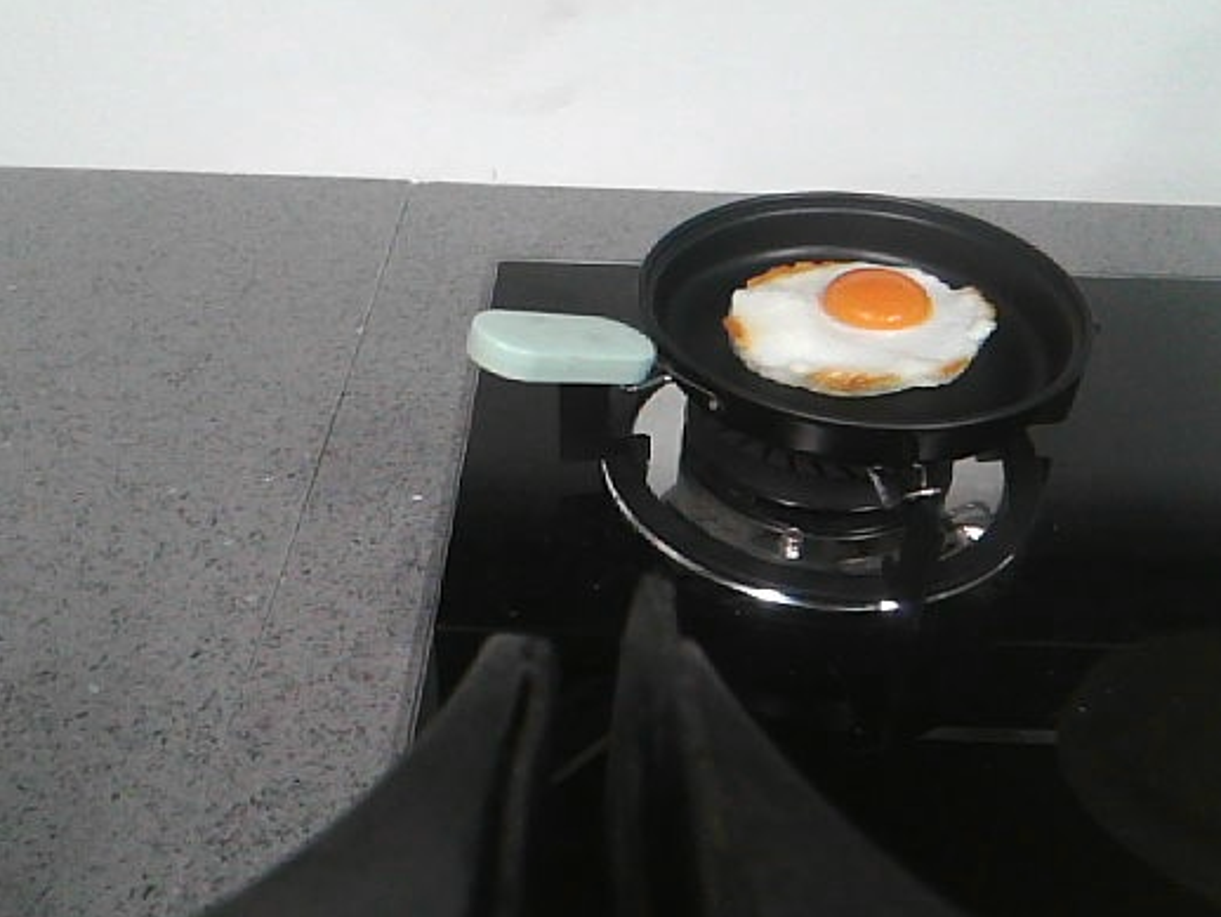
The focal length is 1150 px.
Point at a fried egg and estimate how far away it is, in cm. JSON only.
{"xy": [849, 328], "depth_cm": 43.4}
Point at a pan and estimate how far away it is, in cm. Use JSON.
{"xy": [1021, 375], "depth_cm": 41.9}
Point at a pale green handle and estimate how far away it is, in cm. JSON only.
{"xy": [515, 345], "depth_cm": 34.3}
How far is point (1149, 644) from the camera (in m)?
0.408
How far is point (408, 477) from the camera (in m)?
0.479
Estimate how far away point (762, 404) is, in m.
0.377
